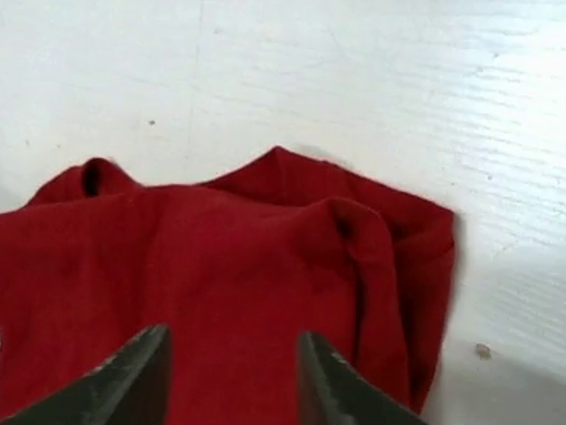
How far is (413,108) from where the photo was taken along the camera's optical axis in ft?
0.821

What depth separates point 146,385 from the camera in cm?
11.6

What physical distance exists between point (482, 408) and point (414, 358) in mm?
32

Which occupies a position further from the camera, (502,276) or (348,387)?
(502,276)

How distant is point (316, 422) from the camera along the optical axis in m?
0.102

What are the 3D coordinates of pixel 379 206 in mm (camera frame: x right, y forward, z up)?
(40, 251, 2)

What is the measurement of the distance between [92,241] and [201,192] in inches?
2.68

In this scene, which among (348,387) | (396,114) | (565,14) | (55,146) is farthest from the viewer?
(55,146)

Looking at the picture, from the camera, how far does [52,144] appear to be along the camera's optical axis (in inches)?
15.55

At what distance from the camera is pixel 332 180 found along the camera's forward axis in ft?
0.862

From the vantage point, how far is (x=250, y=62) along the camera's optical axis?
299mm

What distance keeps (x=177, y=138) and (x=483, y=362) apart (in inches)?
7.60

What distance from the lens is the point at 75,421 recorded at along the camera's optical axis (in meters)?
0.084

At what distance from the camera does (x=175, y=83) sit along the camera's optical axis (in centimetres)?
32.9

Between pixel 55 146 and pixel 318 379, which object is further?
pixel 55 146

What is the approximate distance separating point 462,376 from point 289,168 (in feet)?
0.381

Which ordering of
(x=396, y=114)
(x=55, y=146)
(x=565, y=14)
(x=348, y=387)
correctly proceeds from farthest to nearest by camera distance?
1. (x=55, y=146)
2. (x=396, y=114)
3. (x=565, y=14)
4. (x=348, y=387)

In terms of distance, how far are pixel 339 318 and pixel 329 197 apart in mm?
55

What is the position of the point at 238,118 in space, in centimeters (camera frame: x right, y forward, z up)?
(-2.2, 30.3, 4.6)

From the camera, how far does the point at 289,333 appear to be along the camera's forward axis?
9.72 inches

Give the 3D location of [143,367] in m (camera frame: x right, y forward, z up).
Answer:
(-0.027, 0.113, -0.030)

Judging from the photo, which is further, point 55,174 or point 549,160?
point 55,174

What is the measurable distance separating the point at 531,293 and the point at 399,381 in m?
0.059
